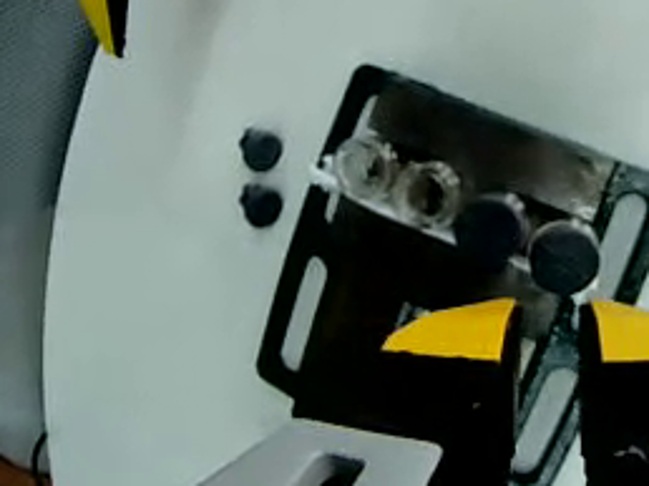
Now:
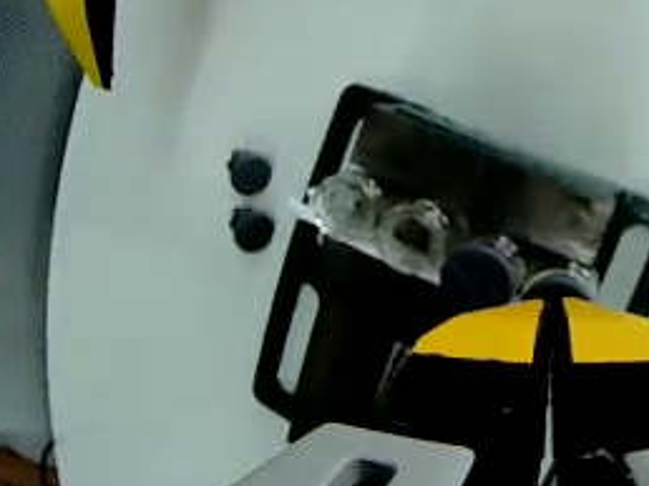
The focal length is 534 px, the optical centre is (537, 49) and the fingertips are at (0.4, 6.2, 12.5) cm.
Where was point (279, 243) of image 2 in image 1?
[288, 217]
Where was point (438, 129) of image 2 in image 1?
[447, 101]
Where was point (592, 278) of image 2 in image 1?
[593, 234]
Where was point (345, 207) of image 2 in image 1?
[361, 170]
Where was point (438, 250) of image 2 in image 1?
[450, 207]
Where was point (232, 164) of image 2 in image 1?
[244, 142]
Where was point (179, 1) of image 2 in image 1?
out of view
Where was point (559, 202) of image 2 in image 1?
[563, 162]
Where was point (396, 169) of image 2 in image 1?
[409, 133]
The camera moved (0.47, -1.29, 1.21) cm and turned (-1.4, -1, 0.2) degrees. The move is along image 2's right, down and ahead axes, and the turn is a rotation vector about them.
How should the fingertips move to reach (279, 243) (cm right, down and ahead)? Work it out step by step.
Match in image 1: (288, 217)
Lens distortion: too large to triangulate
Depth: about 19.2 cm
Right of the camera: about -10.7 cm
Down from the camera: about 8.0 cm
From the fingertips = (right, down, depth) - fingertips = (-10.7, 8.0, 19.2) - (0.4, 6.2, 12.5) = (-11.1, 1.8, 6.7) cm
Between the fingers? no
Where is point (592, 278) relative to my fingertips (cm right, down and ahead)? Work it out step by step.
Match in image 1: (593, 234)
Lens distortion: too large to triangulate
Depth: about 14.4 cm
Right of the camera: about 1.6 cm
Down from the camera: about 6.6 cm
From the fingertips = (right, down, depth) - fingertips = (1.6, 6.6, 14.4) - (0.4, 6.2, 12.5) = (1.2, 0.4, 1.9) cm
Between the fingers? no
